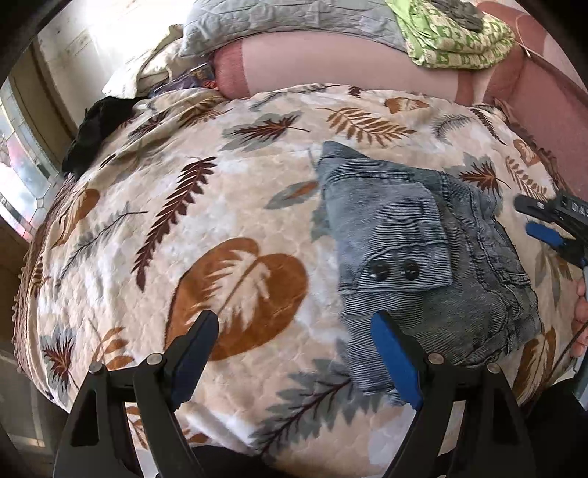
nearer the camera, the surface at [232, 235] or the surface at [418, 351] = the surface at [418, 351]
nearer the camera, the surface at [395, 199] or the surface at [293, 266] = the surface at [395, 199]
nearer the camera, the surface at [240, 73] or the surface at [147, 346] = the surface at [147, 346]
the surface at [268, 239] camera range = 9.1 inches
